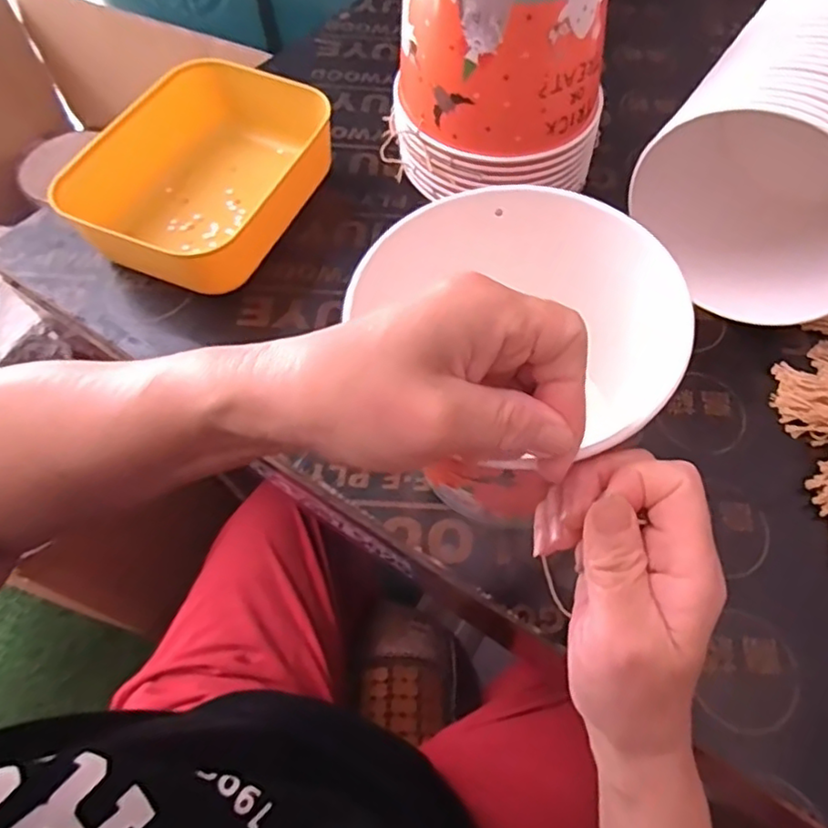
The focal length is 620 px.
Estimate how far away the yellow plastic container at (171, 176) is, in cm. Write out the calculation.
Opposite edges: (286, 77), (119, 266)
True size ≈ 19.4 cm
Size in pixels = sqrt((286 - 119)^2 + (266 - 77)^2) = 252 px
Depth = focal length * true size / size in pixels = 620 * 19.4 / 252 = 47.7 cm
